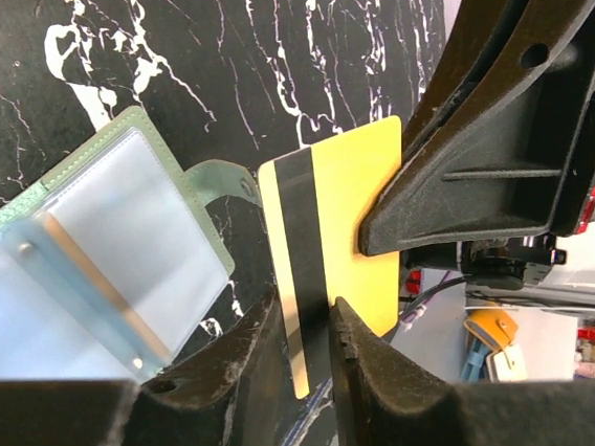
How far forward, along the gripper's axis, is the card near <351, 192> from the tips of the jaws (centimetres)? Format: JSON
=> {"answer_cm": 1.9}
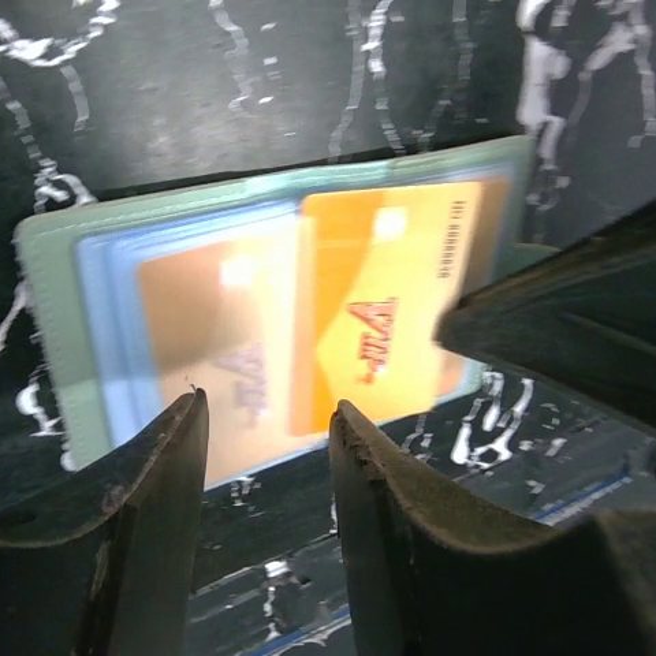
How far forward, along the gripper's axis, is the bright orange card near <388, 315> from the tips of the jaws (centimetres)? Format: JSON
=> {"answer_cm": 4.6}
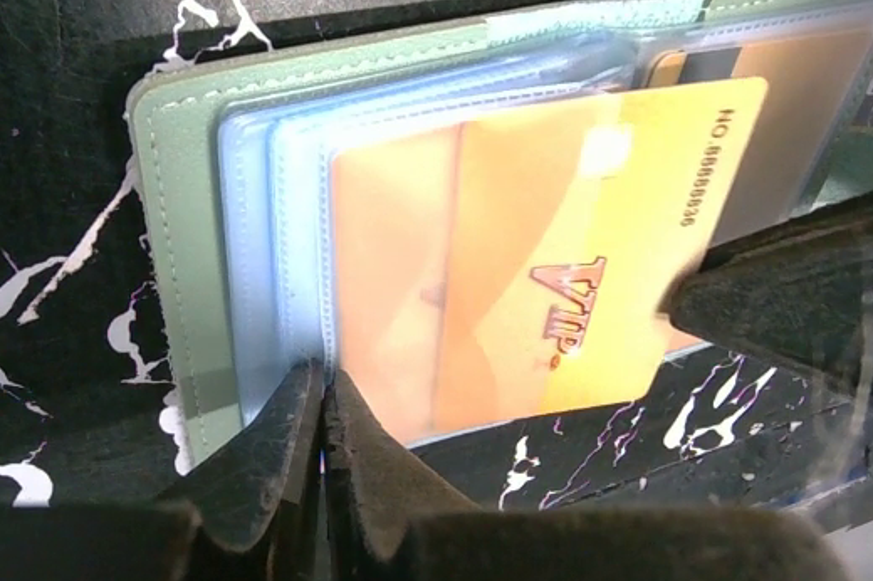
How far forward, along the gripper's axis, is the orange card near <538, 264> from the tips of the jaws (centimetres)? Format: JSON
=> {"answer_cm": 1.2}
